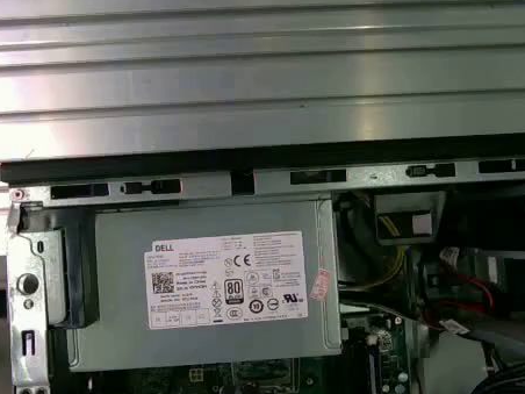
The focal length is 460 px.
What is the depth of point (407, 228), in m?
0.233
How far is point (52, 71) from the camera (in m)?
0.385
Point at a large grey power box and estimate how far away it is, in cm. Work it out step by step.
Location: (220, 281)
Edge pixels: (99, 289), (334, 274)
Size in the image = √((334 − 99)² + (289 − 274)²) = 235 px
True size ≈ 11.5 cm
Distance = focal length × true size ÷ size in the image = 460 × 11.5 ÷ 235 = 22.5 cm
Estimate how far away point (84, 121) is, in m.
0.384
